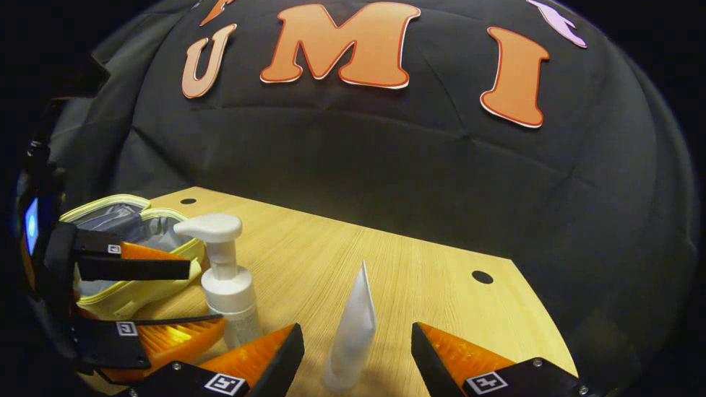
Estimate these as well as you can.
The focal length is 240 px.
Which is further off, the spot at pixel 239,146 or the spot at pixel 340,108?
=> the spot at pixel 239,146
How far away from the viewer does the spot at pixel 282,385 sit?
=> 7.7 cm
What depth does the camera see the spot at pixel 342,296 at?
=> 33.1 cm
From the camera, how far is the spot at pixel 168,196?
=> 59.9 cm
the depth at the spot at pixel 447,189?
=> 50.0 cm
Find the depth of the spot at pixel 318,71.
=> 45.9 cm
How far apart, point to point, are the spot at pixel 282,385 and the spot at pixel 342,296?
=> 26.3 cm
